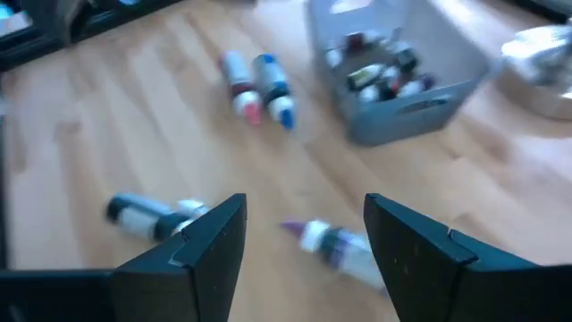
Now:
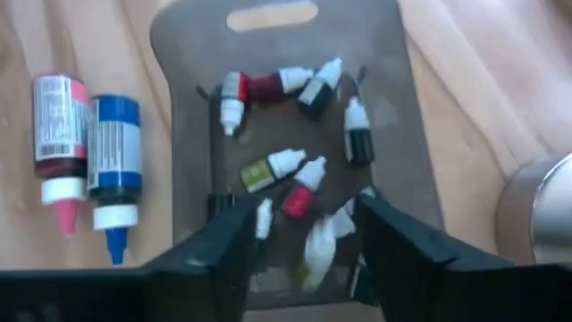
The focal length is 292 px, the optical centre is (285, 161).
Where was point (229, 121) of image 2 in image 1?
[333, 58]
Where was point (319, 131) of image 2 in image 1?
[380, 62]
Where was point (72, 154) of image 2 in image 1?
[251, 82]
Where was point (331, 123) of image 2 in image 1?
[385, 58]
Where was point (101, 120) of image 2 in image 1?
[266, 63]
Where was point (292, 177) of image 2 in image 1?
[375, 80]
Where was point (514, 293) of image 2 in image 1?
on the gripper
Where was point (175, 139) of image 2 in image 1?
[298, 80]
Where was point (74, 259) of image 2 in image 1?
[253, 144]
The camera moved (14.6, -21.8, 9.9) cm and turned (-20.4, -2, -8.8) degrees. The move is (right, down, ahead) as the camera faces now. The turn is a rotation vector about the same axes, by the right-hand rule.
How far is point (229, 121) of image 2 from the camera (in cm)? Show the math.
Same point in image 1: (333, 58)
Lens distortion: small
With the camera's turn undone = (333, 58) rotated by (20.4, 2, 8.8) degrees = (384, -71)
Disparity in y = -71 - 121 = -192 px
Pixels from centre = -71 - 161 = -232 px
Depth = (focal length * move down - pixels from centre * move ahead) / disparity = (292 * (-21.8) - (-232) * 9.9) / (-192) = (-6365.6 - (-2296.8)) / (-192) = -4068.8 / (-192) = 21.2 cm
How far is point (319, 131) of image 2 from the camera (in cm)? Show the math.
Same point in image 1: (380, 62)
Lens distortion: small
With the camera's turn undone = (380, 62) rotated by (20.4, 2, 8.8) degrees = (439, -56)
Disparity in y = -56 - 131 = -187 px
Pixels from centre = -56 - 161 = -217 px
Depth = (focal length * move down - pixels from centre * move ahead) / disparity = (292 * (-21.8) - (-217) * 9.9) / (-187) = (-6365.6 - (-2148.3)) / (-187) = -4217.3 / (-187) = 22.6 cm
